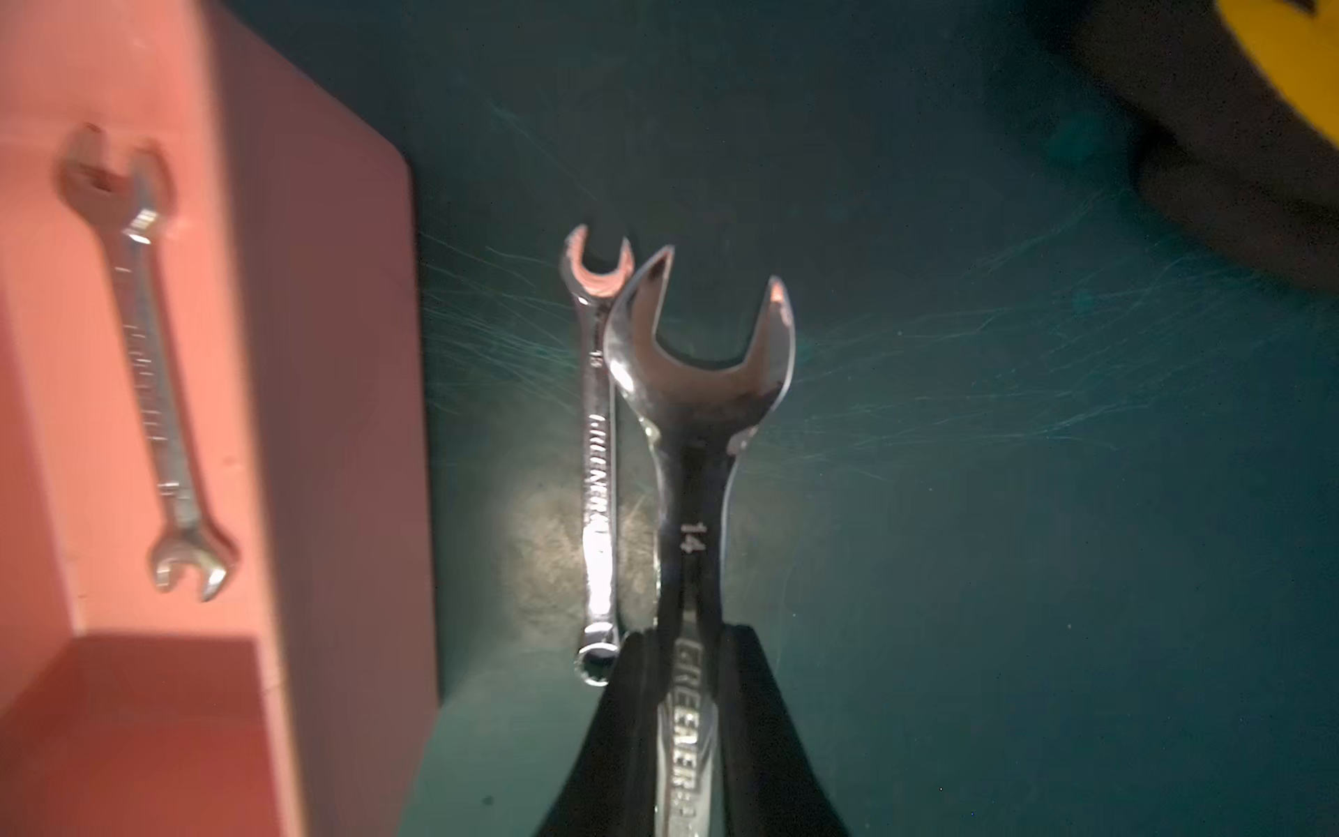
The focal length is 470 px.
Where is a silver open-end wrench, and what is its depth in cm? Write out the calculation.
Location: (593, 289)
Edges: (596, 274), (596, 685)
Size in pixels = 685 - 274 = 411 px
Physical size: about 15.4 cm
Distance = focal length * physical size / size in pixels = 470 * 15.4 / 411 = 17.6 cm
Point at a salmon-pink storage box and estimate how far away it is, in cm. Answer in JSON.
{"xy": [234, 716], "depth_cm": 18.8}
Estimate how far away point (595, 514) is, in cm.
18.1
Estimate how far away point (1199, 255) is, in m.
0.18
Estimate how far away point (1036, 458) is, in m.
0.19
